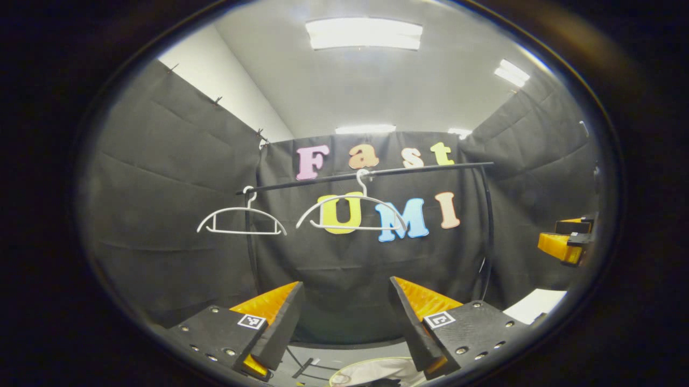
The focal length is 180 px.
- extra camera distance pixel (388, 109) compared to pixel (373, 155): 0.98 metres
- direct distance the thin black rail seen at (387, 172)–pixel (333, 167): 0.88 metres
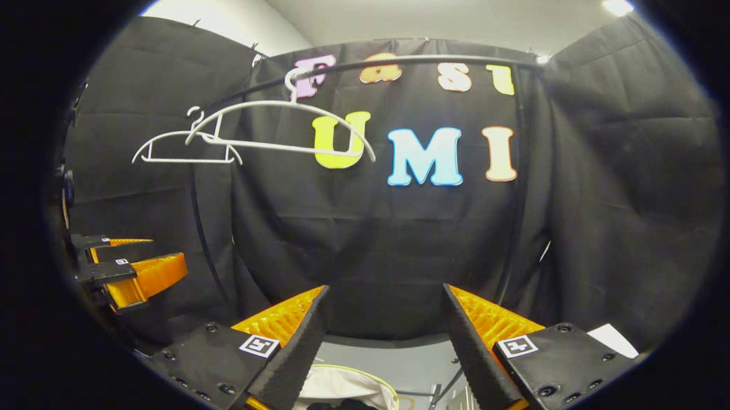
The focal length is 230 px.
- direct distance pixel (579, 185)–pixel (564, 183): 0.09 metres
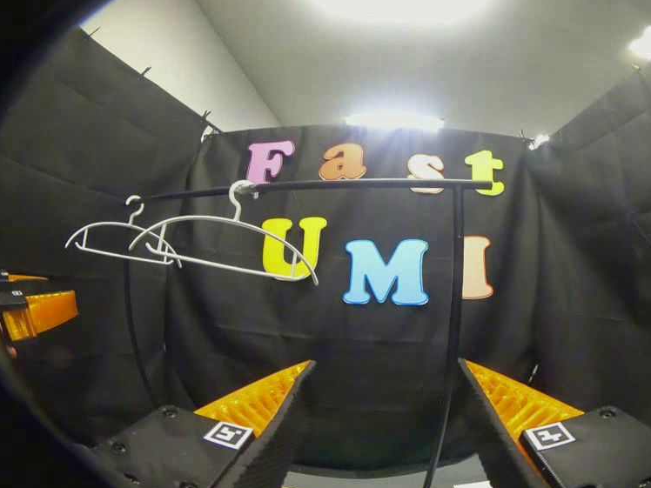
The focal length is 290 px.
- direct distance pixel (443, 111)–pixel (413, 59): 0.81 metres
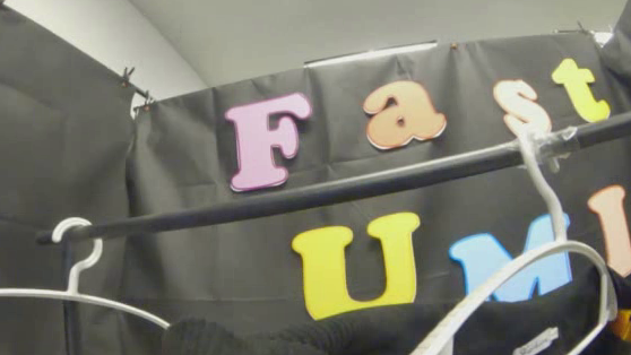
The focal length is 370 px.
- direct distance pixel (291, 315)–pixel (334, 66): 0.93 metres
